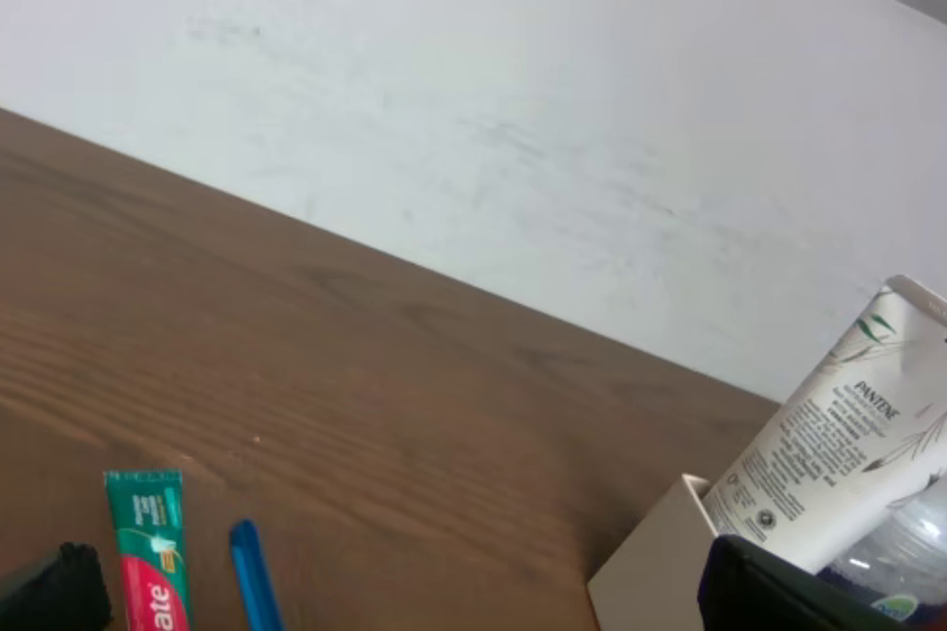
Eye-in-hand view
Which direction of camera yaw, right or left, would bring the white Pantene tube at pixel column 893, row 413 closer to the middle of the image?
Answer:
right
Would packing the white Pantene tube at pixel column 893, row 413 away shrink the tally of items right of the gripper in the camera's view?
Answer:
yes
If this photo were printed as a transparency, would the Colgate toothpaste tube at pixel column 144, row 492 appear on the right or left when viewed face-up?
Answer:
left
